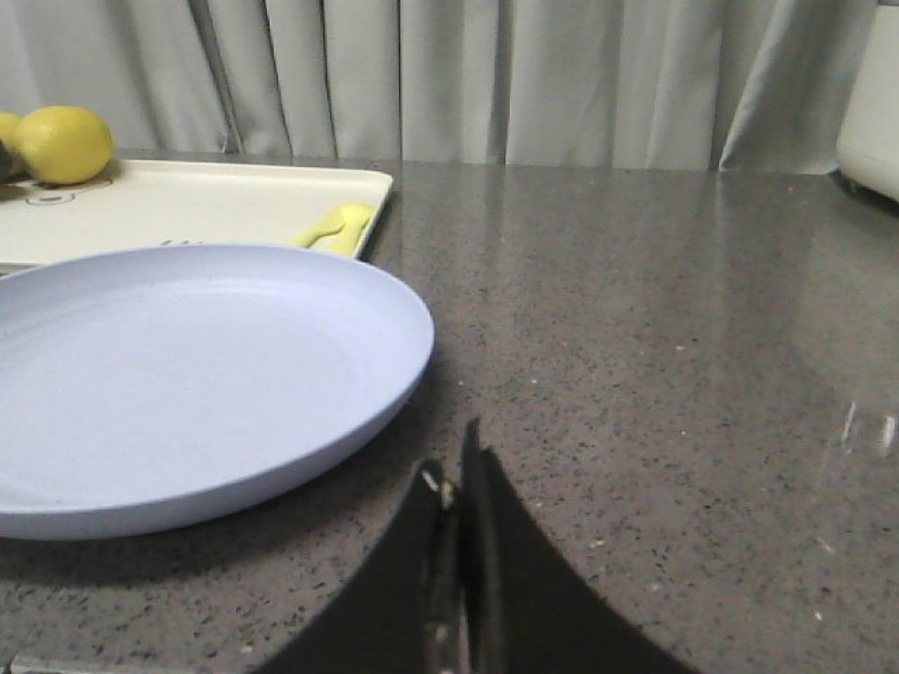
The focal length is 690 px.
gripper lateral delta to the plate at (183, 382): 0.122 m left
the plate at (183, 382) forward separation from the fingertips along the gripper's pointing direction: 0.183 m
